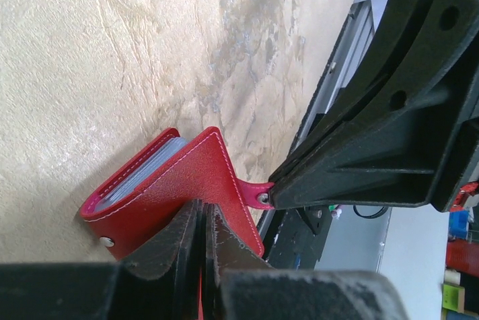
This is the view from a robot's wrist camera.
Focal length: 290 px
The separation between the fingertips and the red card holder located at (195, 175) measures 1.7 centimeters.
